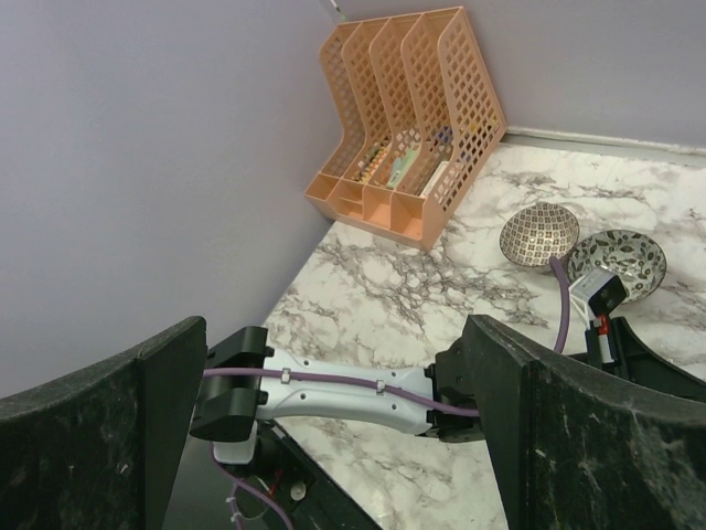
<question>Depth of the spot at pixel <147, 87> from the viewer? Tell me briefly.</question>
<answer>Relative to the camera, the spot at pixel <147, 87> sits at a depth of 72.4 cm.</answer>
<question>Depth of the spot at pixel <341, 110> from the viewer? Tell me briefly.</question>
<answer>Relative to the camera, the spot at pixel <341, 110> sits at a depth of 99.0 cm.</answer>
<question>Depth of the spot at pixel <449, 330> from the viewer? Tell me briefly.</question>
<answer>Relative to the camera, the spot at pixel <449, 330> sits at a depth of 72.6 cm.</answer>
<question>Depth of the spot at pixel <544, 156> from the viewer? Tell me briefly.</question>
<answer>Relative to the camera, the spot at pixel <544, 156> sits at a depth of 80.5 cm.</answer>
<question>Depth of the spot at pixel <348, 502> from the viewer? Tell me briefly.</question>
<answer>Relative to the camera, the spot at pixel <348, 502> sits at a depth of 66.7 cm.</answer>
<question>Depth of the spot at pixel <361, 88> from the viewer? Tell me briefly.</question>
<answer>Relative to the camera, the spot at pixel <361, 88> sits at a depth of 90.4 cm.</answer>
